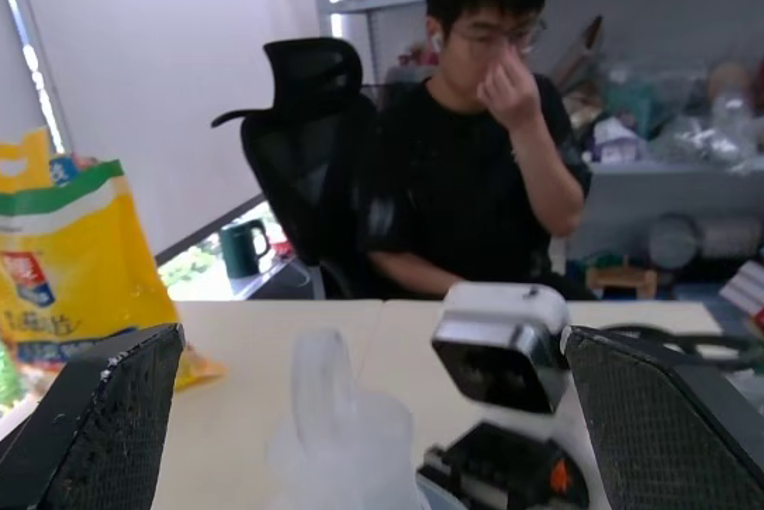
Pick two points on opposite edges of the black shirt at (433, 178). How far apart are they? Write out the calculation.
True size ≈ 31.1 cm
Opposite edges: (367, 159), (529, 206)
Apparent size = sqrt((529 - 367)^2 + (206 - 159)^2) = 169 px
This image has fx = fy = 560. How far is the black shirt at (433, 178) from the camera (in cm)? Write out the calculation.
Depth = focal length * true size / apparent size = 560 * 31.1 / 169 = 103.1 cm
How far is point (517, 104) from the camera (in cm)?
84.7
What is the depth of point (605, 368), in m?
0.087
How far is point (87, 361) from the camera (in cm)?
7.6
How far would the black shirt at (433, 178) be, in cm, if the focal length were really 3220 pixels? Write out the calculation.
Depth = focal length * true size / apparent size = 3220 * 31.1 / 169 = 592.6 cm
